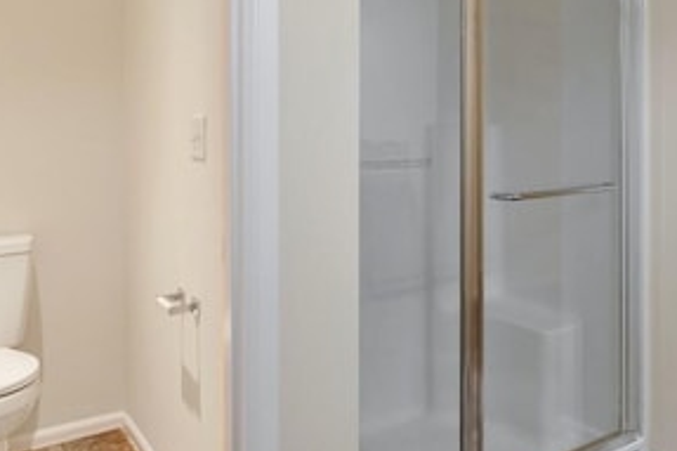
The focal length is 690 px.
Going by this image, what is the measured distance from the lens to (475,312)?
214 cm

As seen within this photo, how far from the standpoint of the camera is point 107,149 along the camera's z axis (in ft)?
9.81

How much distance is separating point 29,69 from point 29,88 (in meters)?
0.07

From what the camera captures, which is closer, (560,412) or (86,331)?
(560,412)

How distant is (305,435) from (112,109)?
72.3 inches

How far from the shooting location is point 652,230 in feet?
7.72

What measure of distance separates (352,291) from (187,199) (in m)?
0.84

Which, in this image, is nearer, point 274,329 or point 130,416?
point 274,329

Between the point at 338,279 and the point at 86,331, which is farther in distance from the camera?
the point at 86,331

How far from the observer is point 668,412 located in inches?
93.8

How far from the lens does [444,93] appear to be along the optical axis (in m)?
2.05

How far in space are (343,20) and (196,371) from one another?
1222 millimetres

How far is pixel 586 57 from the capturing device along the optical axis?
2.31m

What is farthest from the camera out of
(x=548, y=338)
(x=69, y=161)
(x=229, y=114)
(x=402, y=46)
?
(x=69, y=161)

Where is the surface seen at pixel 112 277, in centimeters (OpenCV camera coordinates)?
(-87, 18, 307)

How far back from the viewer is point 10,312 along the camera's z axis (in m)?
2.80

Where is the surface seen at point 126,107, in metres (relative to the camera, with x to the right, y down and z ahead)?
(-0.82, -0.49, 2.93)

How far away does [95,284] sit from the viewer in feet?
10.0

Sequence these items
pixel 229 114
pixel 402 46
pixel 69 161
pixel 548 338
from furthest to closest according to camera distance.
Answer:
pixel 69 161 → pixel 548 338 → pixel 402 46 → pixel 229 114

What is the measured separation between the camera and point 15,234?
9.50 ft

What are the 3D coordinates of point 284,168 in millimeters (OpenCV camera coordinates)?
(-105, -126, 1499)

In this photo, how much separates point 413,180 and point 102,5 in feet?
5.14

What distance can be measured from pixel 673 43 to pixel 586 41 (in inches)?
12.1
